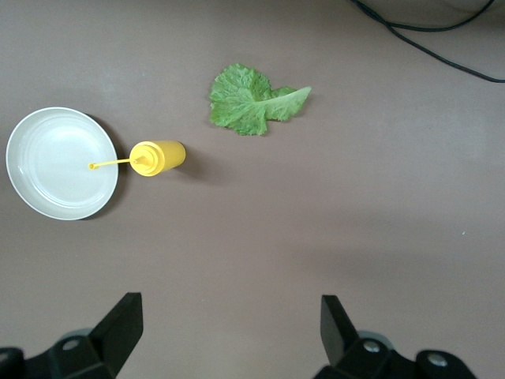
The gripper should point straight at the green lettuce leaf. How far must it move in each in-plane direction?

1.2 cm to the right / 16.9 cm up.

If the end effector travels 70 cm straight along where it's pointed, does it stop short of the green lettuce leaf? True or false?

False.

